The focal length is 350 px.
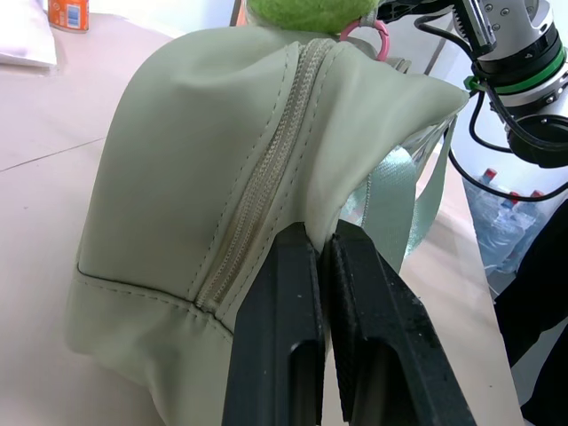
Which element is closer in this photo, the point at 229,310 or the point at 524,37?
the point at 229,310

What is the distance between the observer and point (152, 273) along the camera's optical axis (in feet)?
0.36

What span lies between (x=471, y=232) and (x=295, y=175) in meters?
0.41

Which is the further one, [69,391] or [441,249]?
[441,249]

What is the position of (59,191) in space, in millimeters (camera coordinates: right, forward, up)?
(-157, 239, 16)

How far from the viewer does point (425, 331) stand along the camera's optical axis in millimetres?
61

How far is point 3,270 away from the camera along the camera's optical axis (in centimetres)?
17.8

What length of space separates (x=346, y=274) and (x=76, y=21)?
63.8 cm

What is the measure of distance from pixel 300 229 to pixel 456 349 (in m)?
0.22

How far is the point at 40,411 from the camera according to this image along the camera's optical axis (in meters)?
0.13

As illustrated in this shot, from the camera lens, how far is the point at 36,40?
37.4cm

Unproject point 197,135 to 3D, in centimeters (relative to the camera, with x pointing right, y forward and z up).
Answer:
(-2.5, 10.0, 2.3)

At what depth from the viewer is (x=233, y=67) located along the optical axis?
10.7 cm

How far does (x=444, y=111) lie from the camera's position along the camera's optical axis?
10.8 centimetres

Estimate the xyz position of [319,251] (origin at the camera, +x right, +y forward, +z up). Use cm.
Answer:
(0.8, 8.5, -0.9)

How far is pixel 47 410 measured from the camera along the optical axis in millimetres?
134

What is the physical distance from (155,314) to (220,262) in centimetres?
3.1

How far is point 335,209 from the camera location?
8.6cm

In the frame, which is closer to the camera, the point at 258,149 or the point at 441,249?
the point at 258,149

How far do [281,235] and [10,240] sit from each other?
0.617ft

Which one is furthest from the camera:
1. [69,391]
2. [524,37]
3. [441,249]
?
[441,249]

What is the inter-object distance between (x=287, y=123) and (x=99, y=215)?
6.3cm

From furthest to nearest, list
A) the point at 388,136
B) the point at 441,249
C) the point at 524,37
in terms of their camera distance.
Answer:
1. the point at 441,249
2. the point at 524,37
3. the point at 388,136
